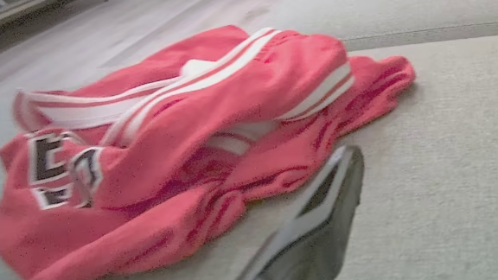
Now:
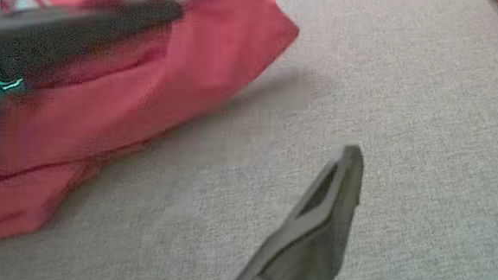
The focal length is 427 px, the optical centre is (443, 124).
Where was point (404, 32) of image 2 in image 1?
out of view
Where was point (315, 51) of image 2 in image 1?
[451, 116]
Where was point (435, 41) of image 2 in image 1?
out of view
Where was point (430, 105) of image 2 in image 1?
out of view
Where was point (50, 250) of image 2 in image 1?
out of view
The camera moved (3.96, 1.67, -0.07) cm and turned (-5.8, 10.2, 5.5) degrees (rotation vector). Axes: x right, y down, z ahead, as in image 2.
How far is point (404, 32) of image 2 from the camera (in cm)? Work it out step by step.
In image 1: out of view, so can't triangulate
Depth ≈ 31.1 cm
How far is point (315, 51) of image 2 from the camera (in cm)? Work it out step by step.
In image 1: (451, 116)
Lens distortion: small
Without the rotation = (451, 116) rotated by (5.8, -10.2, -5.5) degrees = (371, 75)
Parallax in x = 371 − 315 = 56 px
Pixels from centre = 371 − 443 = -72 px
Depth = (focal length × move right − pixels from centre × move ahead) / parallax = (427 × 3.96 − (-72) × (-0.07)) / 56 = (1690.92 − 5.04) / 56 = 1685.88 / 56 = 30.1 cm
